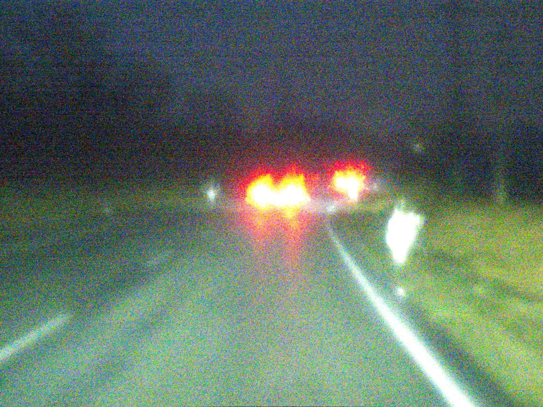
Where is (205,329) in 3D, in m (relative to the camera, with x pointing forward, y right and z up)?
(12.09, -0.69, -1.30)

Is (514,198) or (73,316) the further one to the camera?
(514,198)

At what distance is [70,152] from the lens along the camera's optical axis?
5648 centimetres

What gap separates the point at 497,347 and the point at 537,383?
5.67ft

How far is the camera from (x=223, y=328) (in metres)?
12.1

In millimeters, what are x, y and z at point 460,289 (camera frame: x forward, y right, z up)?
(16178, 2623, -1182)

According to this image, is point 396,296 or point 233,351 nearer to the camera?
point 233,351

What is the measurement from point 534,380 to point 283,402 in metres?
2.02

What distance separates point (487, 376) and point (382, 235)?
40.9 feet

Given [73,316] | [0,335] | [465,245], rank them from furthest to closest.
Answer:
[465,245] → [73,316] → [0,335]

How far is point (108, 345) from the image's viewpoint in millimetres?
10800

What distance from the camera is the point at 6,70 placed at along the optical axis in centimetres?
4670

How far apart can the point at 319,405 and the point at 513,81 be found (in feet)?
86.2

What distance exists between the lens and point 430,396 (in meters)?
8.52

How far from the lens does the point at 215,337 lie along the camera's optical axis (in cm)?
1147

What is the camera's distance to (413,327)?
12133 millimetres

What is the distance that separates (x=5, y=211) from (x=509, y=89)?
16.5m

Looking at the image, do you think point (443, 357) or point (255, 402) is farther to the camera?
point (443, 357)

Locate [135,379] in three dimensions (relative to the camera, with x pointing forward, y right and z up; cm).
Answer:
(899, -105, -135)

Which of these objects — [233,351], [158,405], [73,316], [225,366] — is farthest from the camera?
[73,316]

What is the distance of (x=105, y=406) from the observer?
25.9 ft

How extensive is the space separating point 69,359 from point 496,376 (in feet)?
11.8

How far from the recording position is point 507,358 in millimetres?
10022
